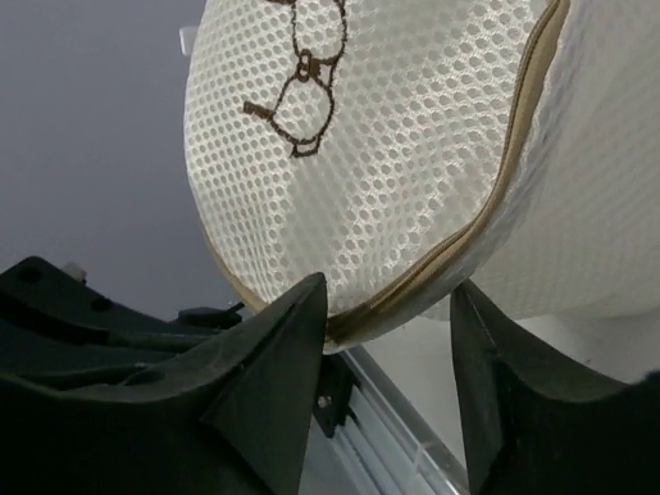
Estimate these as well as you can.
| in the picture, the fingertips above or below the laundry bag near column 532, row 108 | below |
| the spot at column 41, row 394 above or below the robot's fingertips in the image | below |
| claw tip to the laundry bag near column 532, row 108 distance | 2.6 inches |
